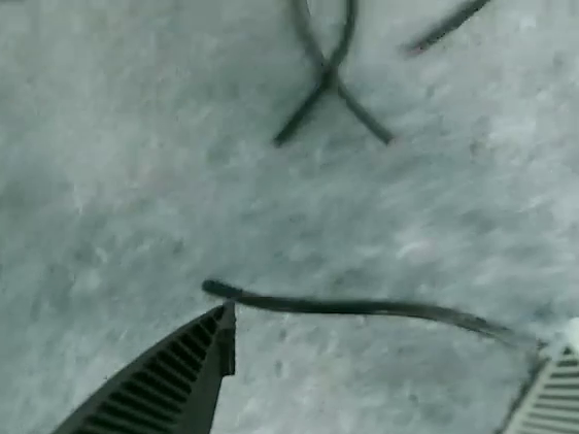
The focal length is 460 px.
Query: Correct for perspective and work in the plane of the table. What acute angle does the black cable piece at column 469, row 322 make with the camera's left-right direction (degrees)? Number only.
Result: 7
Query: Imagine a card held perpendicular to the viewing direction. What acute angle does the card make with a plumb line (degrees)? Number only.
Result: 82
